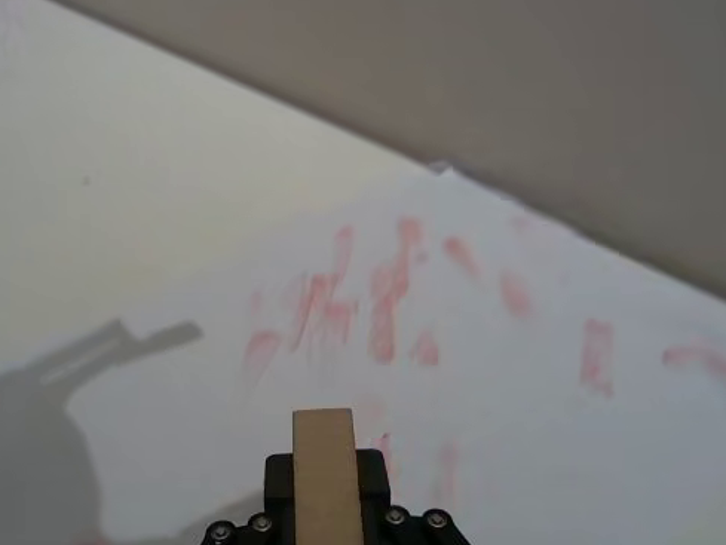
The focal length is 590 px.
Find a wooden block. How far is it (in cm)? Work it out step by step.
Position in the image: (328, 526)
Edges: (296, 499), (358, 497)
Span in pixels = sqrt((358 - 296)^2 + (499 - 497)^2) = 62 px
Physical span ≈ 1.6 cm
Depth = focal length * physical span / span in pixels = 590 * 1.6 / 62 = 15.2 cm
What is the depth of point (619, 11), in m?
0.249
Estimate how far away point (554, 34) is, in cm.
27.1
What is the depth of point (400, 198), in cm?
32.2
